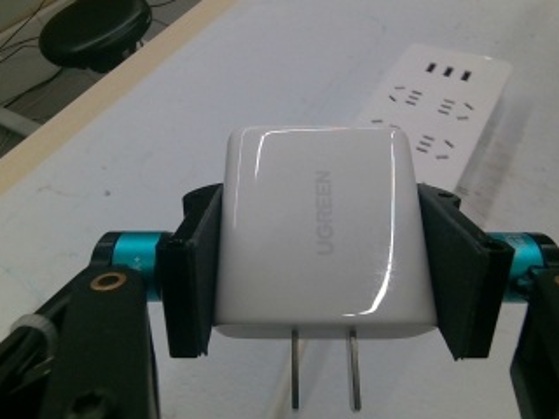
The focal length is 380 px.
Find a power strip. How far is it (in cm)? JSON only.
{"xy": [435, 96], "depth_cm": 29.0}
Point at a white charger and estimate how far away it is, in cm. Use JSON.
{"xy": [325, 269], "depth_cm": 7.8}
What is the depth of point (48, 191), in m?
0.336
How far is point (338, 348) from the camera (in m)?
0.224
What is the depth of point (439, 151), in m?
0.260
